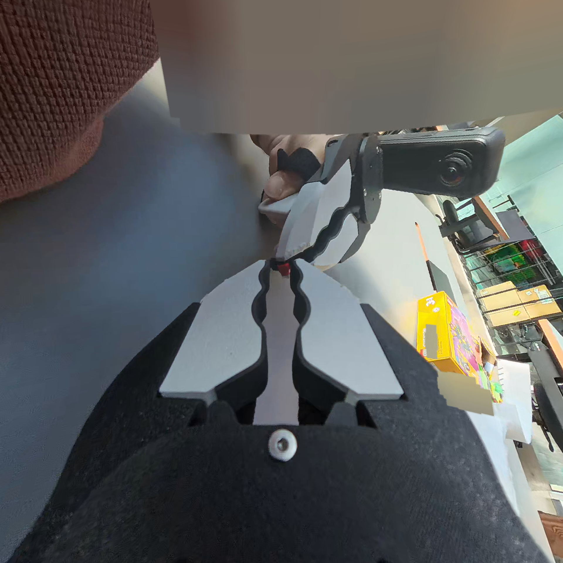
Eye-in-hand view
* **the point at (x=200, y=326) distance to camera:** 83 millimeters.
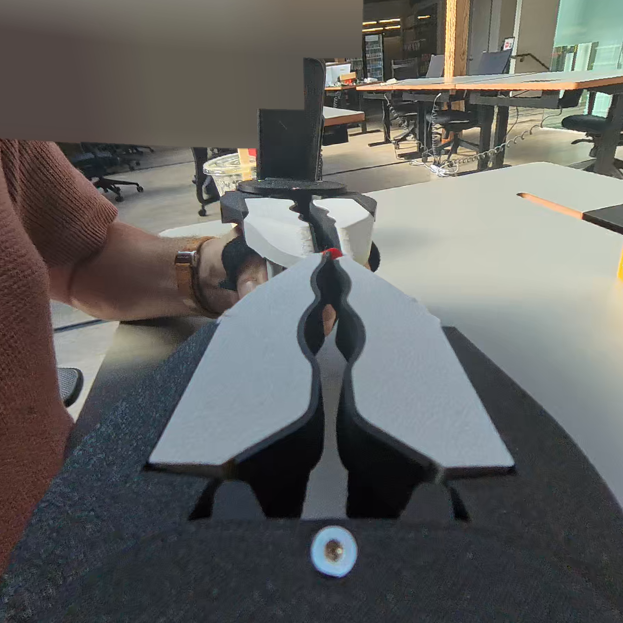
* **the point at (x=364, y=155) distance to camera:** 4568 millimeters.
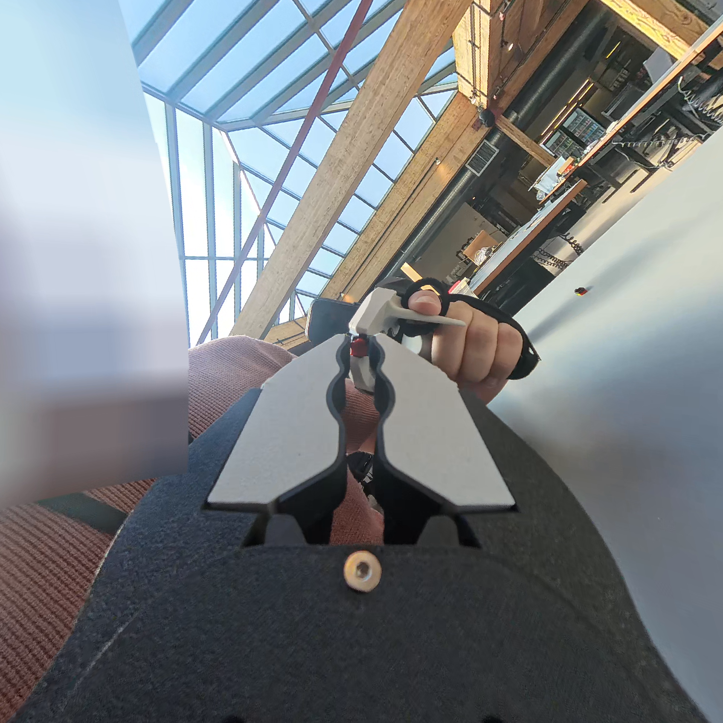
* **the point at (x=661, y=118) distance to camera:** 3040 millimeters.
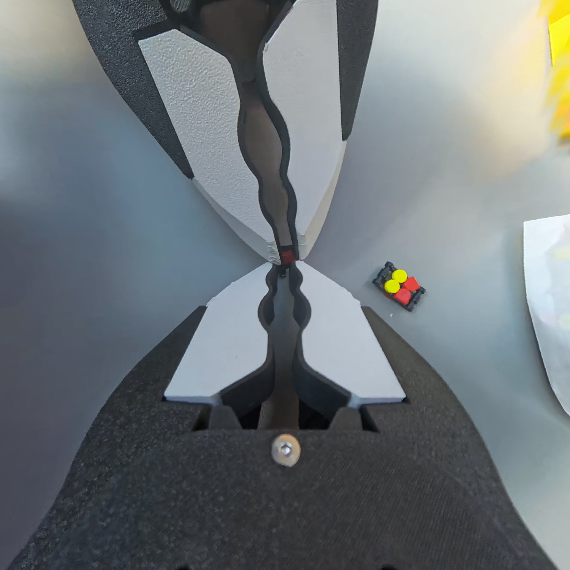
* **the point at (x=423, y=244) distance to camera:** 156 millimeters.
